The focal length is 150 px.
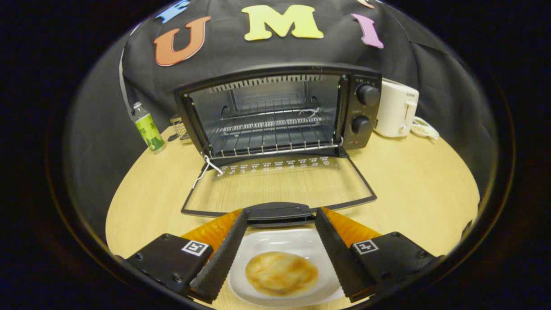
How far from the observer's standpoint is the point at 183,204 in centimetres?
21.1

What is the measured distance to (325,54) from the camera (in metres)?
0.448

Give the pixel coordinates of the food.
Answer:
(282, 273)

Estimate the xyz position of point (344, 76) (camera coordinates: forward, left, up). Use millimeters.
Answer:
(164, -101, 133)

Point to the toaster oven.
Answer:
(277, 111)

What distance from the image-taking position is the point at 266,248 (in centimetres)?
14.3

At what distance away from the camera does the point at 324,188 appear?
8.59 inches

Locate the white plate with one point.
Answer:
[259, 242]

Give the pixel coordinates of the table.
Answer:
[412,188]

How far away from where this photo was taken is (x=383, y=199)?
17.7 cm

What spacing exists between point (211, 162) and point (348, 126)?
254 millimetres

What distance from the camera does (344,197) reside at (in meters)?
0.197

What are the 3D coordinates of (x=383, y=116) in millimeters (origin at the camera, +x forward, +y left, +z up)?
(274, -269, 111)

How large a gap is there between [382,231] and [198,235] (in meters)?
0.223

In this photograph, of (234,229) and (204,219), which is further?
(204,219)

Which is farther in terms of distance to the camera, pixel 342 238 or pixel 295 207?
pixel 295 207

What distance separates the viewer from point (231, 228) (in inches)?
4.03

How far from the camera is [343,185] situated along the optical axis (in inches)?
8.47

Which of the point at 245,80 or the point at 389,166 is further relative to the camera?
the point at 389,166

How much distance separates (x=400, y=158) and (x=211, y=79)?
407mm

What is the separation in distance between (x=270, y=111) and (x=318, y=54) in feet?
1.338
